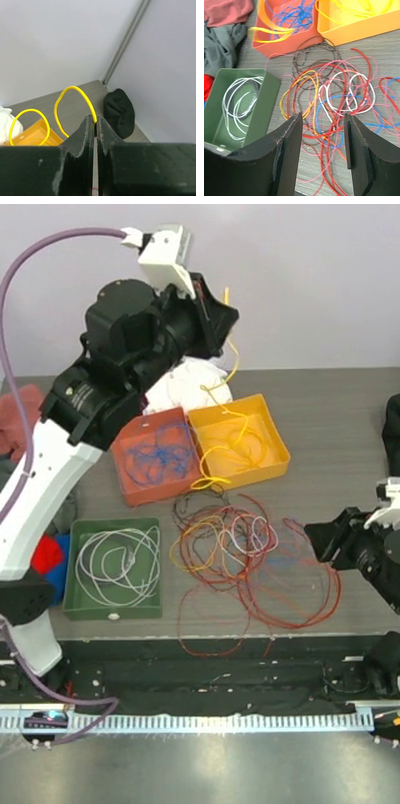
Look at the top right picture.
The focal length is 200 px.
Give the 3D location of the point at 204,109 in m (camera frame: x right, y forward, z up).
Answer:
(-0.250, 0.538, -0.028)

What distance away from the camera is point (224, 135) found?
0.552 meters

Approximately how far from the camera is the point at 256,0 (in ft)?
2.298

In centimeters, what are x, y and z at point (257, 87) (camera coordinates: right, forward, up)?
(-11.6, 53.1, 2.6)

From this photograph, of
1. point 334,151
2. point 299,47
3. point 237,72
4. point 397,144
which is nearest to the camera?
point 397,144

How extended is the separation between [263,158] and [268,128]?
42.0 centimetres

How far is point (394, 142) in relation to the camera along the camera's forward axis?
0.317 m

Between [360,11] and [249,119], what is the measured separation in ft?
1.254

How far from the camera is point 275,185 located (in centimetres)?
7.8

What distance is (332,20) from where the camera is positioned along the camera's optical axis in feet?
1.501

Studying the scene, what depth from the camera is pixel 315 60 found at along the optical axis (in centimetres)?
46.9

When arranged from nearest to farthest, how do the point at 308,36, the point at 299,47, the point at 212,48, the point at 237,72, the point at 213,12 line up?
the point at 308,36, the point at 299,47, the point at 237,72, the point at 212,48, the point at 213,12

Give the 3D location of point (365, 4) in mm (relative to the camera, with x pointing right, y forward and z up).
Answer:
(150, 444, 223)

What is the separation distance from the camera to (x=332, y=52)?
45.1cm

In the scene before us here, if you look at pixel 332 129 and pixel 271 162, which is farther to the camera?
pixel 332 129

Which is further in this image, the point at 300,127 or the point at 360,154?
the point at 300,127

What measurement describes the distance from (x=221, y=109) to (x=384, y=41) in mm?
462

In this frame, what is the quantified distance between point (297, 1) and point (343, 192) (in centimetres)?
51.8

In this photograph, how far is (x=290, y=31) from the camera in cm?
54.2

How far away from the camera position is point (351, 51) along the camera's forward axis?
0.422 metres

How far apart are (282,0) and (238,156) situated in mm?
617

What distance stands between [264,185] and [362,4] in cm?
48.1

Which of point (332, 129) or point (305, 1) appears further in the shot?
point (305, 1)
